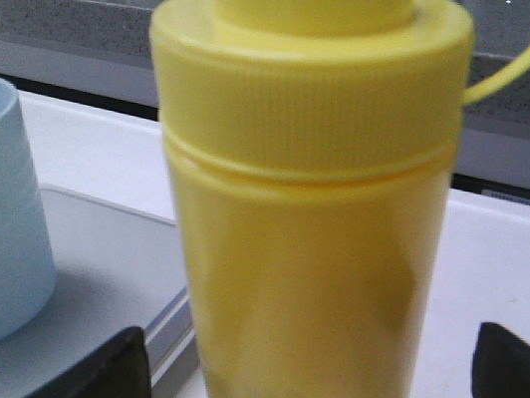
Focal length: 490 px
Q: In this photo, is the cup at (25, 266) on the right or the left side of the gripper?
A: Left
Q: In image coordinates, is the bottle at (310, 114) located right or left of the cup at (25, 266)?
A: Right
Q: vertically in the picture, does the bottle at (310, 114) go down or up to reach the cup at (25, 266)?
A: Down
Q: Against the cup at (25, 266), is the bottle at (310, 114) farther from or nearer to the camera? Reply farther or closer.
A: Closer
